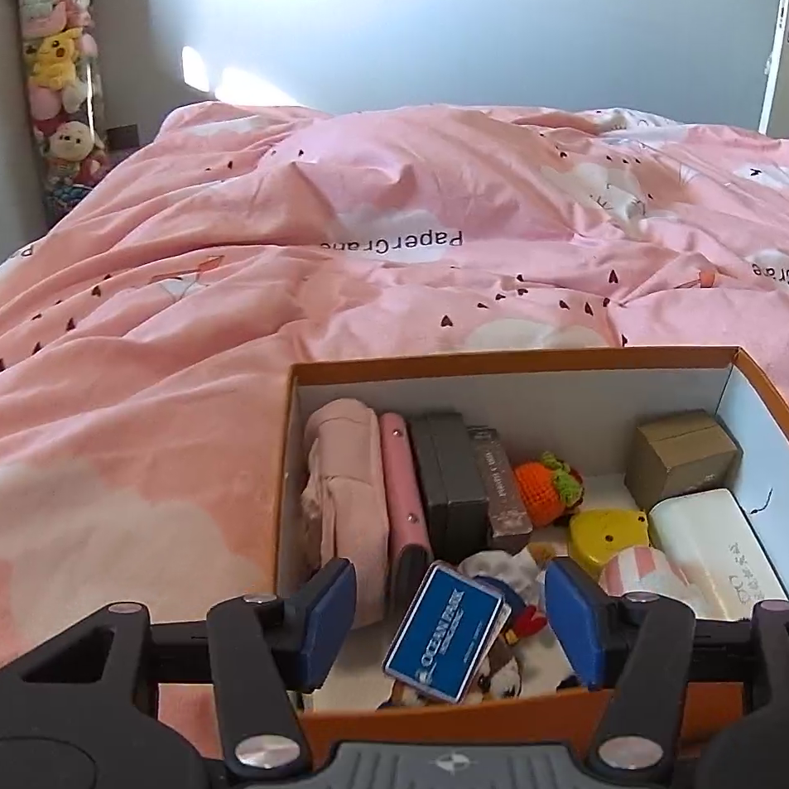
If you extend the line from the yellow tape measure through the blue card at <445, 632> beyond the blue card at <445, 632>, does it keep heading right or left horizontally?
Left
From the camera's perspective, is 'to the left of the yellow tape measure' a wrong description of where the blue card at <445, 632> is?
No
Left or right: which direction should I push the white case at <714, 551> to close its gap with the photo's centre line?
Left
